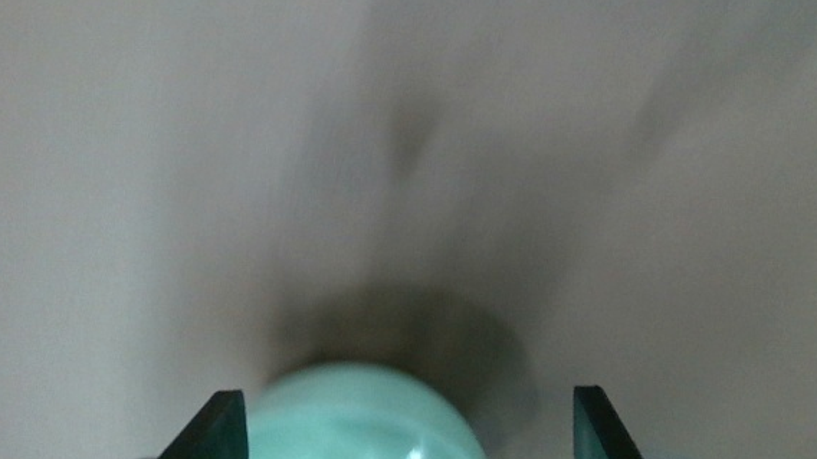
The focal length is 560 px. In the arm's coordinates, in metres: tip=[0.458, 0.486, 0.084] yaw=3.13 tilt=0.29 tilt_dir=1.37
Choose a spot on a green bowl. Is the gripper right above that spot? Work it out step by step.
Green bowl: at (361, 452)
Going straight down, the gripper lands at: (432, 257)
Gap right in the image ≈ -0.033 m
Gap up in the image ≈ -0.090 m
Image right, in the arm's axes = (cos(yaw), sin(yaw)) = (cos(3.13), sin(3.13)) = (-1.000, 0.012)
Image up, in the arm's axes = (-sin(yaw), cos(yaw)) = (-0.012, -1.000)
Move = gap right × image right + gap up × image up = -0.033 × (-1.000, 0.012) + (-0.090) × (-0.012, -1.000) = (0.034, 0.090) m
Goal = tip + move = (0.458, 0.486) + (0.034, 0.090) = (0.492, 0.576) m
Distance to move = √(0.034² + 0.090²) = 0.096 m
Lined up (within 0.02 m)? 0.096 ≥ 0.02, so no
